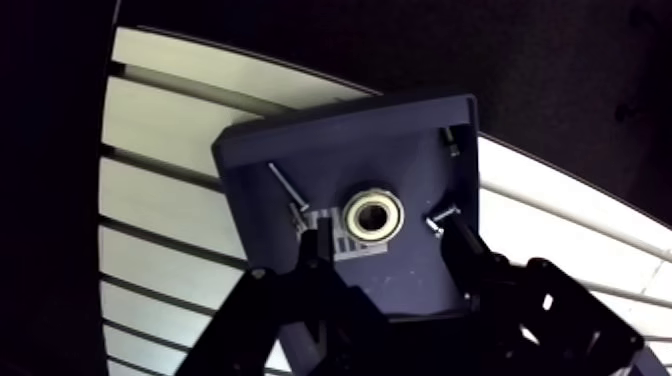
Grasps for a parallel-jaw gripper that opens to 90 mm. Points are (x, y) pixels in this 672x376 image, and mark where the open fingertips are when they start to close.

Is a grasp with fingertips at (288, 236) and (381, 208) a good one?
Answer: No

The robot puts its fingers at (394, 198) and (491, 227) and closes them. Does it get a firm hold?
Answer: No

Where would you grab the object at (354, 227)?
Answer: [[325, 227], [418, 197]]

